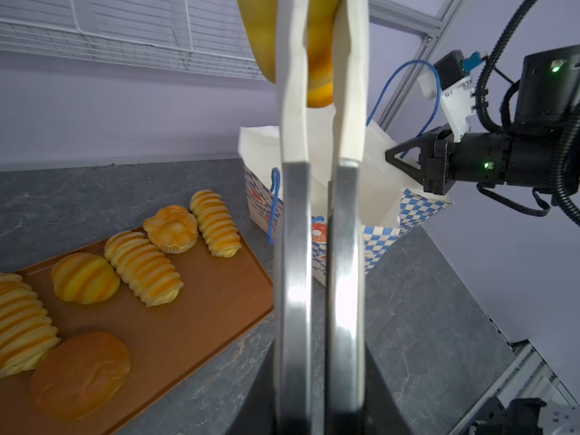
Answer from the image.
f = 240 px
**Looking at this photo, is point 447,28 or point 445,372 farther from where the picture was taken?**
Point 447,28.

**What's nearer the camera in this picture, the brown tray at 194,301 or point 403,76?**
The brown tray at 194,301.

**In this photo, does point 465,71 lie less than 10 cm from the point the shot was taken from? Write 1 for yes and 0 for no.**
0

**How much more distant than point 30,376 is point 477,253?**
27.7 cm.

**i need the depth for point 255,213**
54.1 cm.

